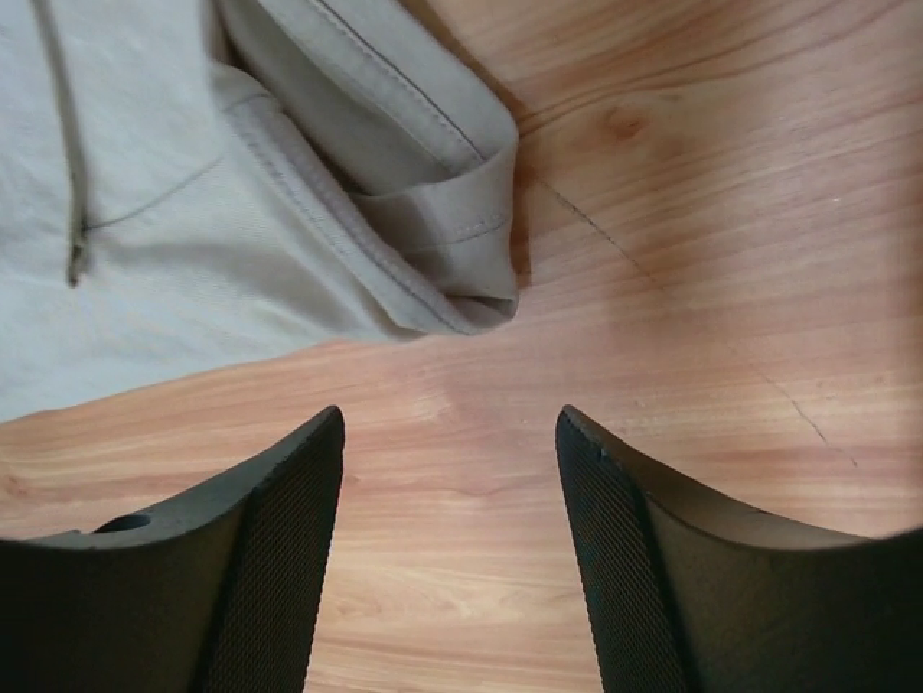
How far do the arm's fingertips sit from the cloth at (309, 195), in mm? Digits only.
68
